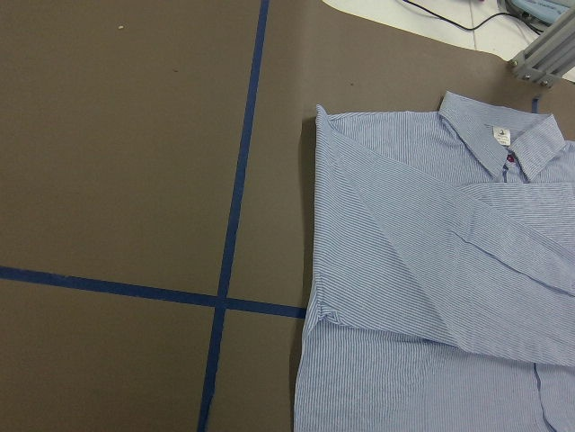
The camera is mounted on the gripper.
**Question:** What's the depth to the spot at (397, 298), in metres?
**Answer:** 0.428 metres, roughly.

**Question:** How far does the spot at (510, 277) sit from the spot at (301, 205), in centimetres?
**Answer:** Just about 25.5 centimetres.

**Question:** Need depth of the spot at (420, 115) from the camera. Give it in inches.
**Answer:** Its depth is about 20.8 inches.

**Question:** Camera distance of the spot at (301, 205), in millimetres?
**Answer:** It's roughly 438 millimetres from the lens.

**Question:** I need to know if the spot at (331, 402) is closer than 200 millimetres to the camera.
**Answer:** no

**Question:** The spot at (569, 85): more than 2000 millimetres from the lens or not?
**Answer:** no

